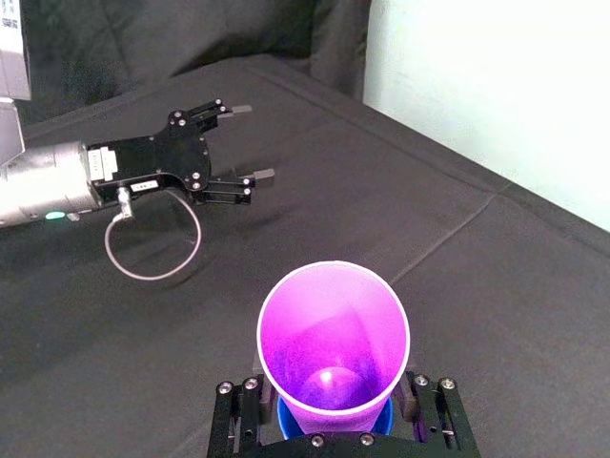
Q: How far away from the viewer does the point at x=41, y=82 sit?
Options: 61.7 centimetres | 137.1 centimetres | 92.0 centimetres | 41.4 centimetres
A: 61.7 centimetres
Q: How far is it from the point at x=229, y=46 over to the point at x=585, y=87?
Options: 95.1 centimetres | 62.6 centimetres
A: 62.6 centimetres
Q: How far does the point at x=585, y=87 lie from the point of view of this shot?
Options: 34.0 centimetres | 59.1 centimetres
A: 59.1 centimetres
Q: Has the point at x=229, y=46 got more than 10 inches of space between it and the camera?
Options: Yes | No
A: Yes
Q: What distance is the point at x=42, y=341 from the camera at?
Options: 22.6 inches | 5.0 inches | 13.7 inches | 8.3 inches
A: 13.7 inches
